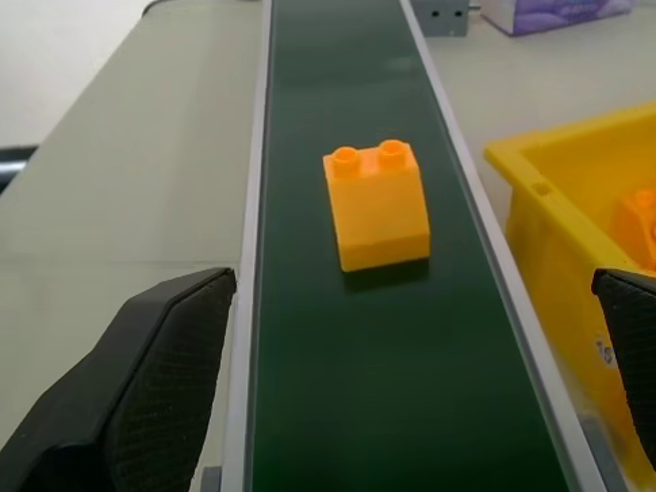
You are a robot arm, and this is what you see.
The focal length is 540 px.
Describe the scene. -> A yellow-orange toy block with two studs sits on a dark green conveyor-like strip with light metal edges. A yellow bin with an orange piece inside is on the right, and black gripper fingers show at both sides. Part of a purple and white box is visible at the top right.
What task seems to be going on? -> The gripper seems to be about to pick up a toy block from the green strip.
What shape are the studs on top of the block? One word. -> Round
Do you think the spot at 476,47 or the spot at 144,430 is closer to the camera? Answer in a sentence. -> It's the spot at 144,430.
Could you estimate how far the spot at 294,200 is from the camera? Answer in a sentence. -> The camera is 206 mm from the spot at 294,200.
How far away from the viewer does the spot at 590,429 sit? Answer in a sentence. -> That's 133 mm.
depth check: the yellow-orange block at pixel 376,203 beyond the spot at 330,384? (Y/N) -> Y
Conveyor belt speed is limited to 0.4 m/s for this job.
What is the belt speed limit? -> 0.4 m/s
